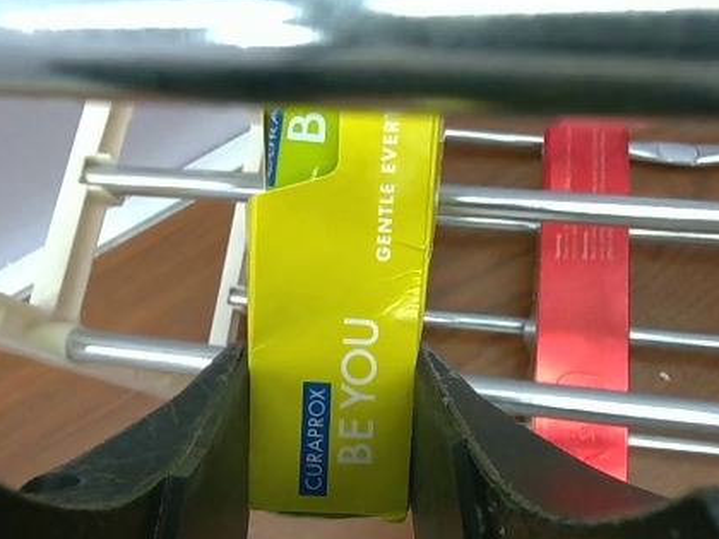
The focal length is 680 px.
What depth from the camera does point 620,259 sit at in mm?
309

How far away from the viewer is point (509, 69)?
0.252ft

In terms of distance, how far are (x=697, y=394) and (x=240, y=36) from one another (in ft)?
1.163

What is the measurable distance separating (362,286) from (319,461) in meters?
0.036

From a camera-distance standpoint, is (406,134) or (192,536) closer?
(192,536)

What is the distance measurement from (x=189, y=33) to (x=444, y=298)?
1.065 ft

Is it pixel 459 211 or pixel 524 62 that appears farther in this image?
pixel 459 211

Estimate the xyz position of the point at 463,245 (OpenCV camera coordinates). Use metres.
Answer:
(0.061, -0.014, 0.401)

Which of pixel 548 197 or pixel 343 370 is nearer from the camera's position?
pixel 343 370

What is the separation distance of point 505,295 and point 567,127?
102 millimetres

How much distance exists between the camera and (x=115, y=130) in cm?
23.6

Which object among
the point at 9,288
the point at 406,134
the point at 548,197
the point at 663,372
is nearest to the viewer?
the point at 406,134

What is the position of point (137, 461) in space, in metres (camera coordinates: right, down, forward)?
(-0.027, 0.024, 0.082)

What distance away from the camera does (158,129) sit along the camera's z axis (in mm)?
415

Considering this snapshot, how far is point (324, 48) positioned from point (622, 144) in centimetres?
28.3

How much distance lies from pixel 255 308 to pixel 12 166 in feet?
1.035

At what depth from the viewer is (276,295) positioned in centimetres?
12.7

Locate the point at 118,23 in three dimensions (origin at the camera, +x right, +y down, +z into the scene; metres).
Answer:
(-0.029, -0.030, 0.080)

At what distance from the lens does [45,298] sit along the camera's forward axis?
0.211 m

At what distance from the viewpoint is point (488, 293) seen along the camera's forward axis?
39.0cm

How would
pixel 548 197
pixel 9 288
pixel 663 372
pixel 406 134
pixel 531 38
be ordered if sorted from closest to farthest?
pixel 531 38, pixel 406 134, pixel 548 197, pixel 663 372, pixel 9 288

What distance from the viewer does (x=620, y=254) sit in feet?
1.016

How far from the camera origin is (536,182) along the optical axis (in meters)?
0.407
